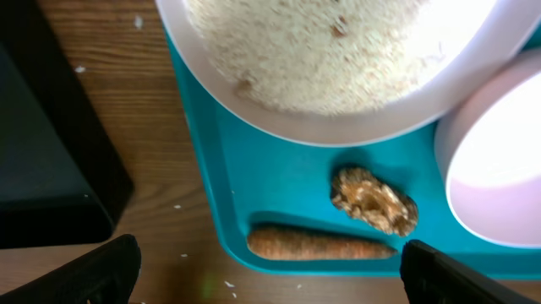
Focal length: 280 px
how much do we shift the wrist sideways to center the fingers on the carrot @ (282, 243)
(Unit: centimetres) Answer: The lateral offset of the carrot @ (282, 243) from the gripper fingertips is 1.0 centimetres to the right.
How far past the fingertips, in the pointing direction, is the carrot @ (282, 243), in centimetres? Answer: Looking down the gripper's axis, the fingertips are behind the carrot @ (282, 243) by 10.3 centimetres.
